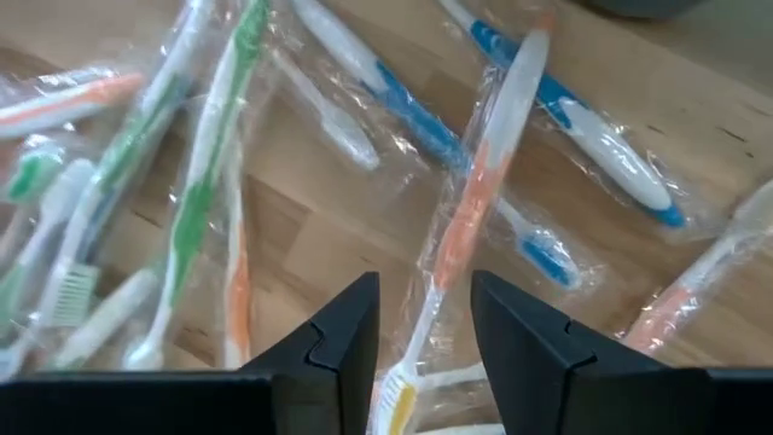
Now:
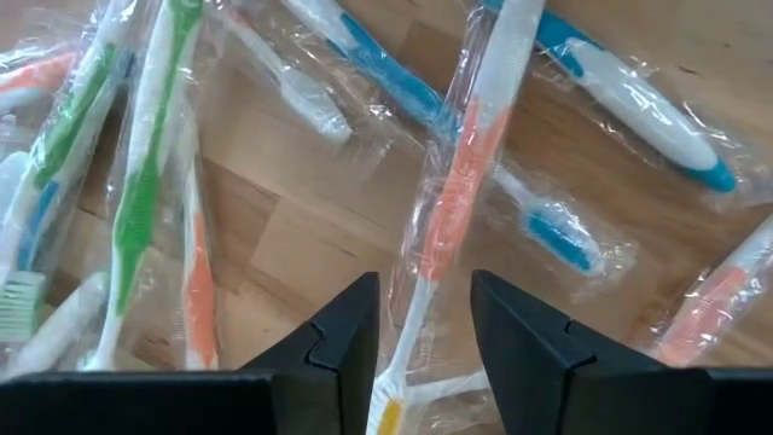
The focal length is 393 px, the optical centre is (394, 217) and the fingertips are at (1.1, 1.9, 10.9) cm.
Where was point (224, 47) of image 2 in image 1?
[274, 83]
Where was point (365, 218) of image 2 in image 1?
[386, 234]
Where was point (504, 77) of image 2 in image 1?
[509, 126]
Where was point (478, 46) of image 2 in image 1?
[490, 99]
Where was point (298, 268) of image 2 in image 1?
[325, 273]
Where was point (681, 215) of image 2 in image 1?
[642, 245]
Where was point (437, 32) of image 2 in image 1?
[455, 82]
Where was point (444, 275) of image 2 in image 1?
[452, 285]
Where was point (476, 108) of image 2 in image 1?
[486, 149]
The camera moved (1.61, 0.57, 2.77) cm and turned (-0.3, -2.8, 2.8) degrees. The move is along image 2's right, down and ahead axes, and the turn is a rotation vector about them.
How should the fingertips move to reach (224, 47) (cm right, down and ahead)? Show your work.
Match in image 1: (274, 83)
Lens distortion: small
Without the rotation = (274, 83) rotated by (0.3, 2.8, -2.8) degrees = (288, 88)
Parallax in x = 288 − 224 = 64 px
Pixels from centre = 288 − 394 = -106 px
Depth = (focal length × move right − pixels from centre × move ahead) ÷ parallax = (393 × 1.61 − (-106) × 2.77) ÷ 64 = (632.73 − (-293.62)) ÷ 64 = 926.35 ÷ 64 = 14.5 cm
Right of the camera = (x − centre x) × depth ÷ focal length = (224 − 394) × 14.5 ÷ 393 = -6.3 cm
Down from the camera = (y − centre y) × depth ÷ focal length = (47 − 217) × 14.5 ÷ 393 = -6.3 cm
Offset = (right, down, depth) − fingertips = (-6.3, -6.3, 14.5) − (1.1, 1.9, 10.9) = (-7.4, -8.2, 3.6) cm
Between the fingers? no
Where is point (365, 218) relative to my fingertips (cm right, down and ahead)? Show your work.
Match in image 1: (386, 234)
Lens distortion: small
Without the rotation = (386, 234) rotated by (0.3, 2.8, -2.8) degrees = (406, 232)
Parallax in x = 406 − 365 = 41 px
Pixels from centre = 406 − 394 = 12 px
Depth = (focal length × move right − pixels from centre × move ahead) ÷ parallax = (393 × 1.61 − 12 × 2.77) ÷ 41 = (632.73 − 33.24) ÷ 41 = 599.49 ÷ 41 = 14.6 cm
Right of the camera = (x − centre x) × depth ÷ focal length = (365 − 394) × 14.6 ÷ 393 = -1.1 cm
Down from the camera = (y − centre y) × depth ÷ focal length = (218 − 217) × 14.6 ÷ 393 = 0.0 cm
Offset = (right, down, depth) − fingertips = (-1.1, 0.0, 14.6) − (1.1, 1.9, 10.9) = (-2.2, -1.9, 3.7) cm
Between the fingers? no
